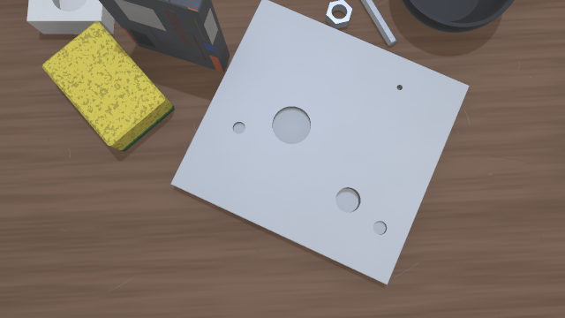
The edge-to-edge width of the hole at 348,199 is 1.9cm.
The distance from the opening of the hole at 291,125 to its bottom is 0.6cm.
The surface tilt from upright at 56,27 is 0 degrees.
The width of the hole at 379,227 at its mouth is 1.1cm.
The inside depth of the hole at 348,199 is 1.0cm.
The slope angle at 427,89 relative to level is 0 degrees.
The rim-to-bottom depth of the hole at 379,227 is 0.4cm.
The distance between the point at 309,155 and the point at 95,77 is 17.4cm.
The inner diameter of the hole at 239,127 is 1.0cm.
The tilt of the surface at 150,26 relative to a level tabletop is 90 degrees.
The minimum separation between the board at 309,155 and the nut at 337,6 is 0.5cm.
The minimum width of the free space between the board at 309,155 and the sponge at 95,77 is 2.8cm.
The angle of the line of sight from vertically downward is 8 degrees.
